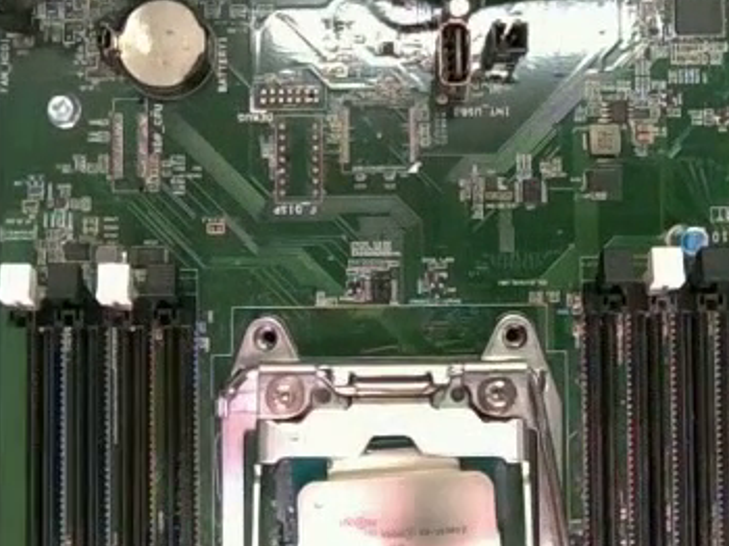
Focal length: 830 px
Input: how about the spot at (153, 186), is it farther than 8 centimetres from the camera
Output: yes
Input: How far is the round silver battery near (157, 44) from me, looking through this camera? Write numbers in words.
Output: eighteen centimetres
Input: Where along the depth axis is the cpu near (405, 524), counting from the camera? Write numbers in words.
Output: eighteen centimetres
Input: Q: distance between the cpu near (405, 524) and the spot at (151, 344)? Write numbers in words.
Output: seven centimetres
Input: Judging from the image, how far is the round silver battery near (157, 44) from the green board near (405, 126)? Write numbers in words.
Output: six centimetres
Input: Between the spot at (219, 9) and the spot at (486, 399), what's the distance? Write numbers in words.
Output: eleven centimetres
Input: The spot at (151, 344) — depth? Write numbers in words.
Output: nineteen centimetres
